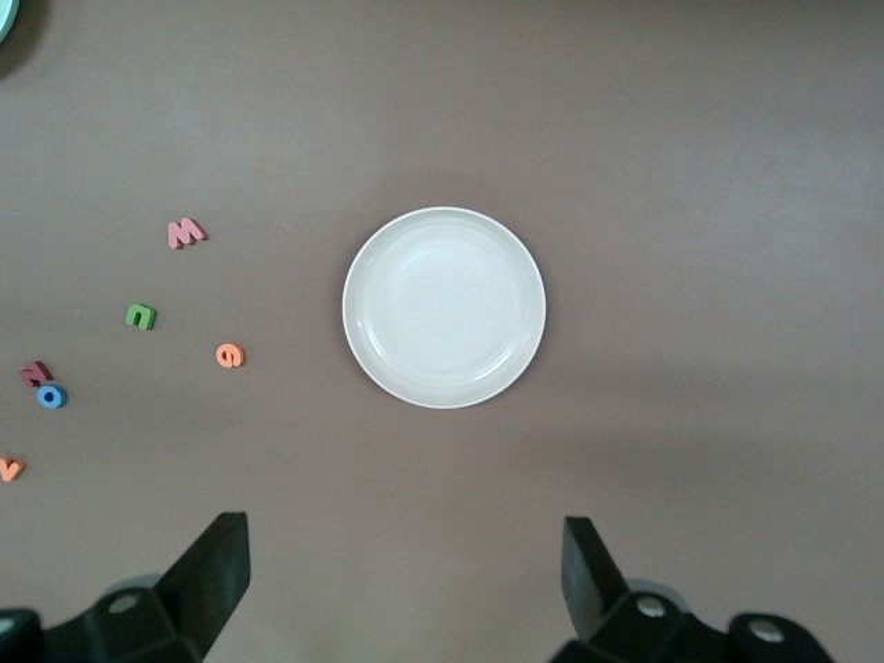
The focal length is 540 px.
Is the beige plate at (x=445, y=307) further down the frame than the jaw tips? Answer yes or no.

No

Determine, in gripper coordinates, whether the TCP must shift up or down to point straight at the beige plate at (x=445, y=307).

up

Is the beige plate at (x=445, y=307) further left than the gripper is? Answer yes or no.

No

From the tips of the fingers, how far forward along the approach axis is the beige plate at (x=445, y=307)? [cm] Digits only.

38.5

